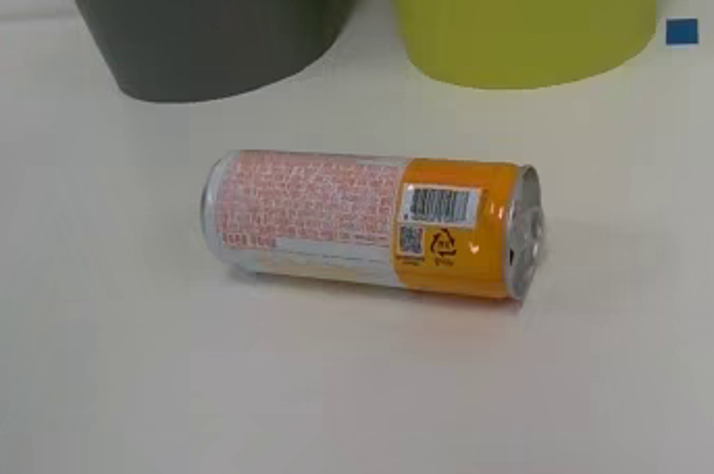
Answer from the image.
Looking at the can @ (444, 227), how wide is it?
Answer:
Side to side, the width of the can @ (444, 227) is about 5.0 centimeters.
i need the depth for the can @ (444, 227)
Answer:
From where the picture was taken, the can @ (444, 227) is about 30.3 centimeters away.
